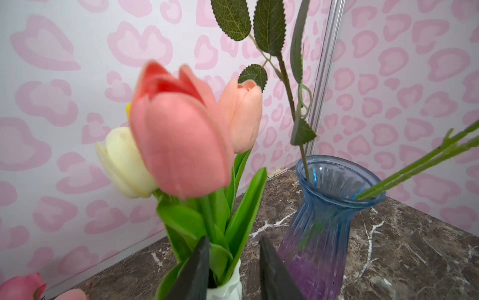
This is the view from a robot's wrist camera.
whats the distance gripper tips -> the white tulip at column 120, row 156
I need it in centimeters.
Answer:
The gap from the gripper tips to the white tulip at column 120, row 156 is around 7.6 centimeters.
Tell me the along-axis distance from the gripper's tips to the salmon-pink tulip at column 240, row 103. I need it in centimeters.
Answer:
For the fingertips to be even with the salmon-pink tulip at column 240, row 103, the arm must advance 3.3 centimeters.
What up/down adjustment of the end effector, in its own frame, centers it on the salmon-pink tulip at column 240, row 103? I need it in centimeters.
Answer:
The TCP, moving up or down in the gripper's frame to center on the salmon-pink tulip at column 240, row 103, needs to go 6.7 centimeters up.
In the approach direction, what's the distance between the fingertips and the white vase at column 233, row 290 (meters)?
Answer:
Along where the gripper points, the separation between its tips and the white vase at column 233, row 290 is 0.016 meters.
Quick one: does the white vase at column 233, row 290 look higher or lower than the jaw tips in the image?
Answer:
In the image, the white vase at column 233, row 290 appears lower than the jaw tips.
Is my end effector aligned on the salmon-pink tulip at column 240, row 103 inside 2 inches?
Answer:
No.
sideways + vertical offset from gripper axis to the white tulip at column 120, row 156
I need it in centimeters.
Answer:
The sideways and vertical offset from the gripper's axis to the white tulip at column 120, row 156 is 6.0 centimeters left and 4.5 centimeters up.
